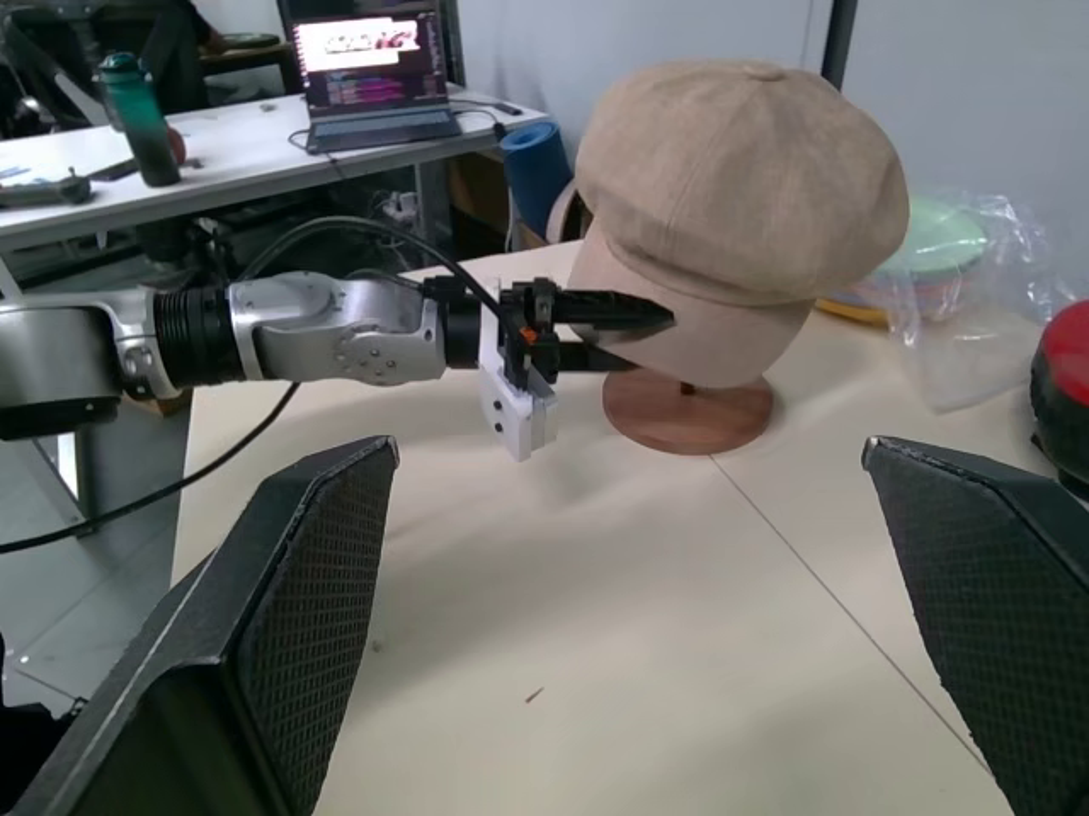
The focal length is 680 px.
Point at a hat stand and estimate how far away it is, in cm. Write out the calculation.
Position in the image: (686, 412)
Edge pixels: (603, 407), (769, 421)
Span in the image = sqrt((769 - 603)^2 + (421 - 407)^2) = 167 px
True span ≈ 13.3 cm
Distance from the camera = focal length * true span / span in the image = 680 * 13.3 / 167 = 54.2 cm
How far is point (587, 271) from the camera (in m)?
0.465
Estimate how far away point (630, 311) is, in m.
0.412
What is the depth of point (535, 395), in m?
0.360
